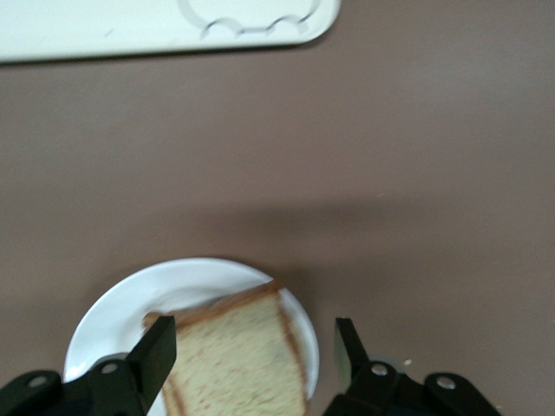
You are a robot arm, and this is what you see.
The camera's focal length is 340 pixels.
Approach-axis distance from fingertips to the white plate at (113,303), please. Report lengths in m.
0.123

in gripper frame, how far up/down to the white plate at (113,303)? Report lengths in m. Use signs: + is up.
-0.036

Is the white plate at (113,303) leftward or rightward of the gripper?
left

